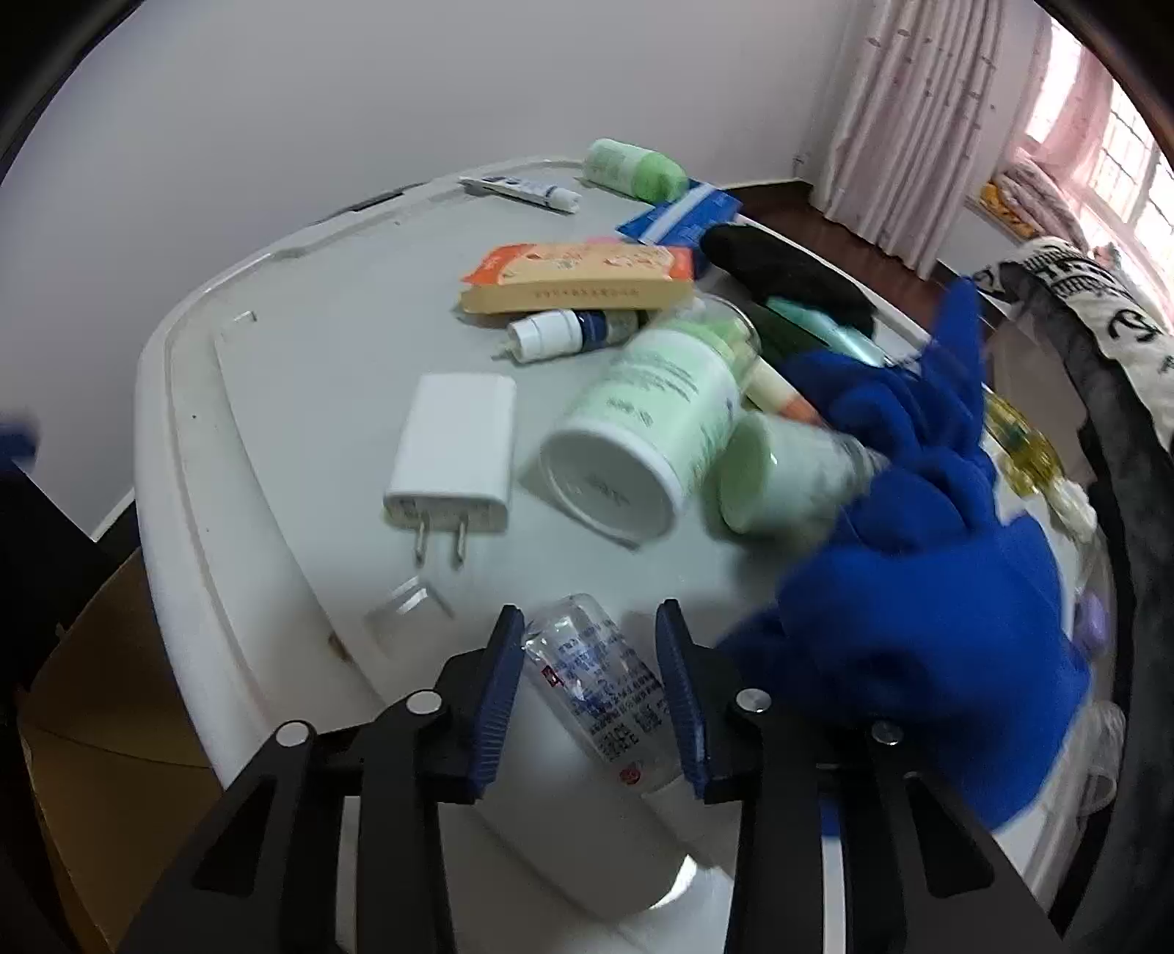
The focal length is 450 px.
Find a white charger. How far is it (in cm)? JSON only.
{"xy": [455, 456], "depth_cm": 13.2}
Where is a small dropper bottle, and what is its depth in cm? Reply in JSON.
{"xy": [565, 331], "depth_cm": 19.1}
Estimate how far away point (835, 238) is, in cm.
130.2
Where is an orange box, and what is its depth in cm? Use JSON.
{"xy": [580, 279], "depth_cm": 18.2}
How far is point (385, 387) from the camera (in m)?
0.176
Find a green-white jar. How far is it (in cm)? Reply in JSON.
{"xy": [645, 434], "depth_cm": 11.6}
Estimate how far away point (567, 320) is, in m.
0.190
